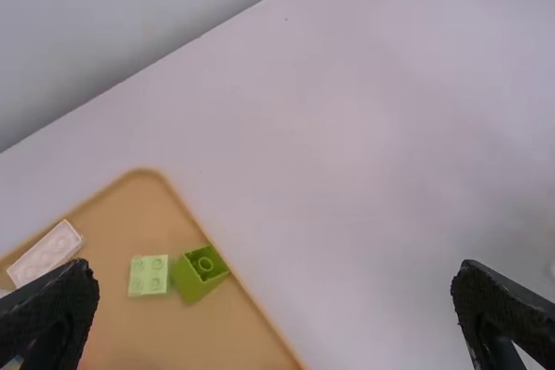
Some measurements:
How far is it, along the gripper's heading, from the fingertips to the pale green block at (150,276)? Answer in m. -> Close to 0.162 meters.
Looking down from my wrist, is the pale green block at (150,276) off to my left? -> Yes.
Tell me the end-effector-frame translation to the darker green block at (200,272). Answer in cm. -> Move 5.8 centimeters left, 15.6 centimeters down and 15.9 centimeters forward.
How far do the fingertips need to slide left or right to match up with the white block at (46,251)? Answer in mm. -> Looks like 207 millimeters left.
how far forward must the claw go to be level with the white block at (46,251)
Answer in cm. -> 19.0 centimeters from the fingertips.
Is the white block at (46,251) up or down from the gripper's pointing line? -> In the gripper's frame, pointing straight at the white block at (46,251) requires the gripper to move down.
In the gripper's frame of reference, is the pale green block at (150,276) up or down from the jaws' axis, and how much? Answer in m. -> The up/down offset of the pale green block at (150,276) from the tool axis, in gripper coordinates, is 0.164 meters down.
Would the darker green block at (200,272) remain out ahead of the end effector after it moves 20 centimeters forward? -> No.
